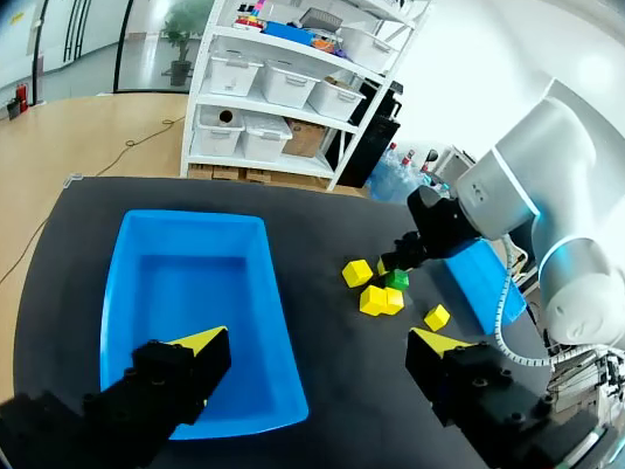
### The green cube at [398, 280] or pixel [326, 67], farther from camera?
pixel [326, 67]

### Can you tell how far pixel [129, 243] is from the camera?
roughly 21.8 centimeters

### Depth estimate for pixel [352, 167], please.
roughly 190.6 centimeters

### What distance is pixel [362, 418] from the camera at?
roughly 23.2 centimeters

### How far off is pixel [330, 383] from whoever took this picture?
roughly 25.4 centimeters

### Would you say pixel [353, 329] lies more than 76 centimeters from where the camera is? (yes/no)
no

